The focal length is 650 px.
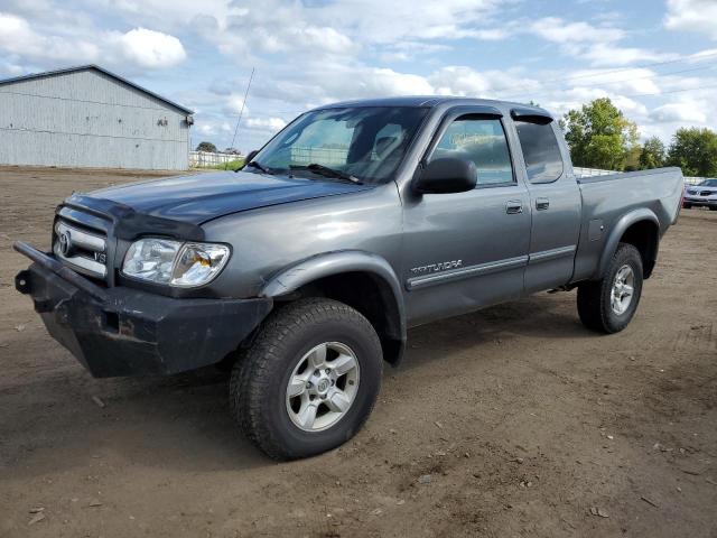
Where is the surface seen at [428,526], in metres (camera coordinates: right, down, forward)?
(0.30, 1.11, 2.79)

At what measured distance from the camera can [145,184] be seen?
3955 millimetres

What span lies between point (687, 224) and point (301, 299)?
53.9ft

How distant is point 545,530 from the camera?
2.76m

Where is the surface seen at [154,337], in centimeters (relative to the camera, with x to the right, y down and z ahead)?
(-89, 30, 281)

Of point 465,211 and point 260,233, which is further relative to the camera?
point 465,211

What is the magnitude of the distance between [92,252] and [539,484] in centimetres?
252

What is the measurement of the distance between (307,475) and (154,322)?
1.09 m

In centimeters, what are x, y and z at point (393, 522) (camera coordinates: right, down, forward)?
(15, 110, 280)

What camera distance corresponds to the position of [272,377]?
10.1 ft

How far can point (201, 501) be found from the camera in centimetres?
295

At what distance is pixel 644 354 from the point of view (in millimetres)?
5215

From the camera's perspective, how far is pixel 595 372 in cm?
477

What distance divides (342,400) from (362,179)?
4.16 feet

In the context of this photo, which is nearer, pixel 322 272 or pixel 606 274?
pixel 322 272

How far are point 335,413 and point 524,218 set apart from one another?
196cm

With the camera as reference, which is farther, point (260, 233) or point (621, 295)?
point (621, 295)

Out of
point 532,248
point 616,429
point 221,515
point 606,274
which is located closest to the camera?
point 221,515

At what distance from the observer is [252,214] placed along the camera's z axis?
3070 mm

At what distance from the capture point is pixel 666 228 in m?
5.95

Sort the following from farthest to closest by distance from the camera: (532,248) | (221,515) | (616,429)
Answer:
(532,248) → (616,429) → (221,515)

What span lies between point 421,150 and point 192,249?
5.20 feet

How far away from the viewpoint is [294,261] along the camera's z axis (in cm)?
314
